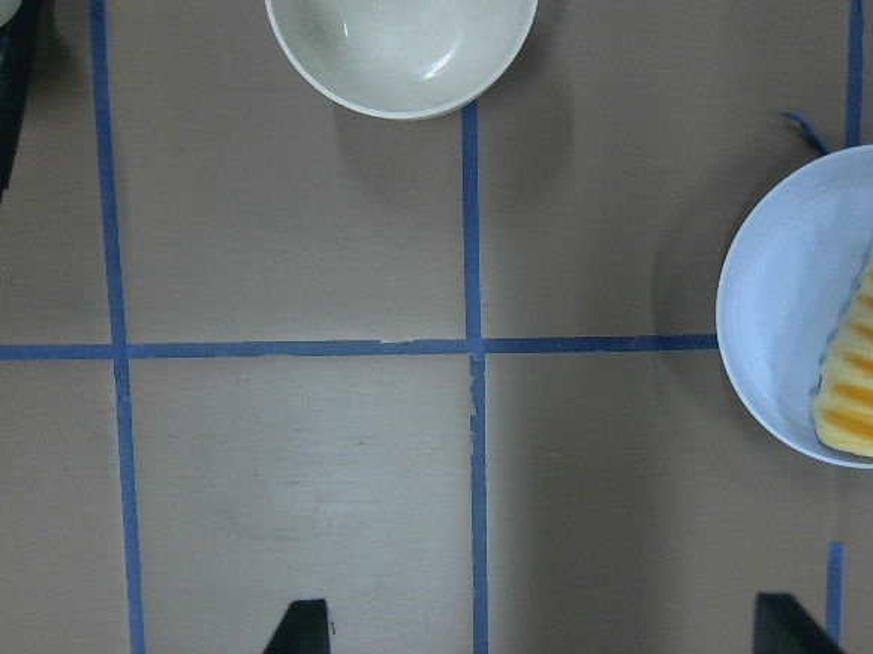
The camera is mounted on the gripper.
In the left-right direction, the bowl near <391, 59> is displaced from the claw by 7.3 centimeters left.
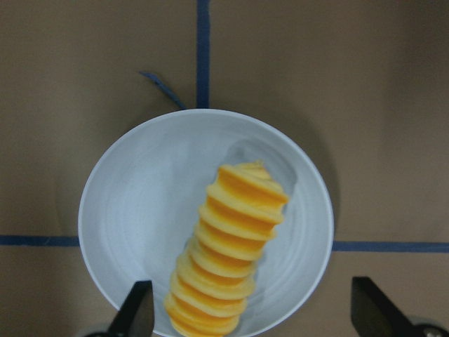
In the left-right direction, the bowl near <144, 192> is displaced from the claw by 8.1 centimeters left.
